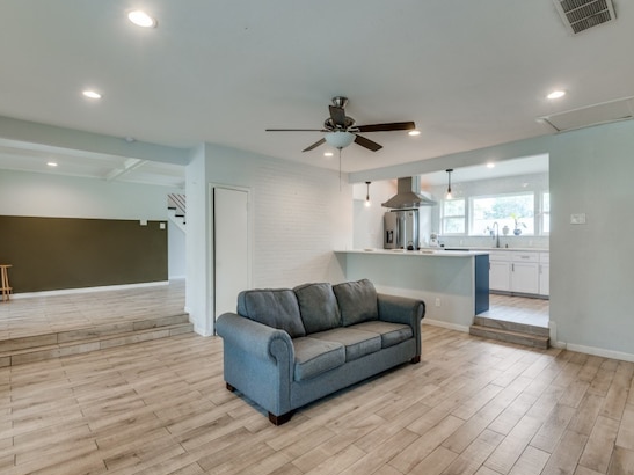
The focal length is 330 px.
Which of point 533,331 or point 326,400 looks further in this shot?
point 533,331

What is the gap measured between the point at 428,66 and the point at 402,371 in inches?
117

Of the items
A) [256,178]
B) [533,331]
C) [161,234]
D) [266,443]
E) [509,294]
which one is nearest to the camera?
[266,443]

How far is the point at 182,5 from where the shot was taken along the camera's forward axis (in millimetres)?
2062

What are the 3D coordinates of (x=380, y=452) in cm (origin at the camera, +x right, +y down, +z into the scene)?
(44, 146, 215)

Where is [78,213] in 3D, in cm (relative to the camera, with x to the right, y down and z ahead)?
(-535, -52, 765)

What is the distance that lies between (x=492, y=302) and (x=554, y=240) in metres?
2.31

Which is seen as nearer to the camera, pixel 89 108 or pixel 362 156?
pixel 89 108

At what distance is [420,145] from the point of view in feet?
16.0

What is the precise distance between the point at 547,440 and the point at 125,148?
5.75 meters

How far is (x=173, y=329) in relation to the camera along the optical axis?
5.02 metres

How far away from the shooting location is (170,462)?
211cm

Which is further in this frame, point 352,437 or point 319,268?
point 319,268

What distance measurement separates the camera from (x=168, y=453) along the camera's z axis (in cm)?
221

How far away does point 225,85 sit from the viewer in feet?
10.2

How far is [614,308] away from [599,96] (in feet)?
8.03

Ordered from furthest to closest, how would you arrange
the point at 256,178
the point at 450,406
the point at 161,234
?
the point at 161,234 > the point at 256,178 > the point at 450,406

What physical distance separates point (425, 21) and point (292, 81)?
1.25 metres

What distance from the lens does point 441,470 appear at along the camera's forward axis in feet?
6.41

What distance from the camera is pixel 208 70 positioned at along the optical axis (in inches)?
112

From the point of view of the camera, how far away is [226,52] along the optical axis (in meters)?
2.57

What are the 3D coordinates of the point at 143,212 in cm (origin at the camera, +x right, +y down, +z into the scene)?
(-435, -61, 848)

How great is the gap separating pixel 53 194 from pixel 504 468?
911 centimetres
